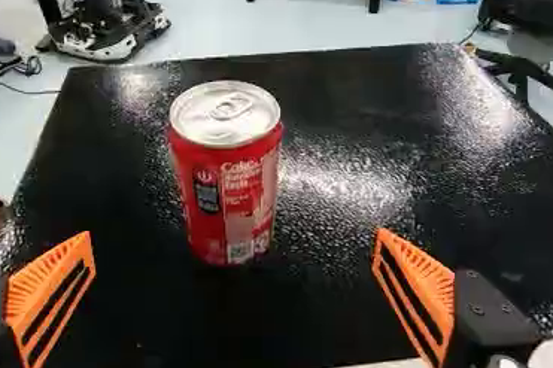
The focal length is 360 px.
breadth of the can: 5 centimeters
farther from camera (the fridge vs the can): the fridge
longest side of the can: 11 centimeters
